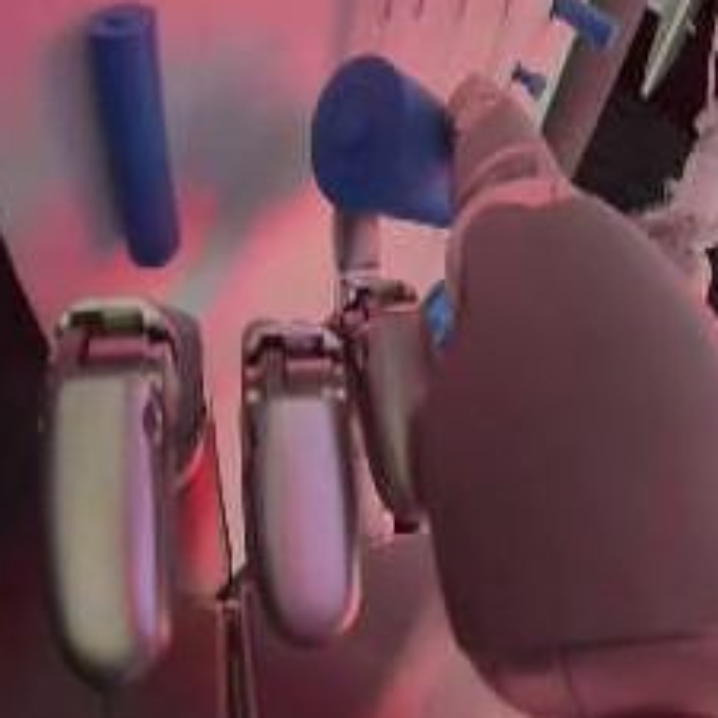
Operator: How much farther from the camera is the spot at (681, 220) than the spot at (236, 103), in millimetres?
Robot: 186 mm
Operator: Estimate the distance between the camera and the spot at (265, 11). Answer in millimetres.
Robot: 99 mm
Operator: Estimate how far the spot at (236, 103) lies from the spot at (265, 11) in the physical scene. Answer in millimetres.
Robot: 22 mm
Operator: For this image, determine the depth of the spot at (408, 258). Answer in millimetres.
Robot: 268 mm
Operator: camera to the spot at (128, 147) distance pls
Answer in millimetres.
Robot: 81 mm
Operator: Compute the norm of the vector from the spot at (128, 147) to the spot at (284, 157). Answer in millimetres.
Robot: 65 mm
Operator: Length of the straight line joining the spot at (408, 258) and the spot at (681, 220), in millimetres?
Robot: 260 mm
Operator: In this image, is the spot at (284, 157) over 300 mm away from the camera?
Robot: No
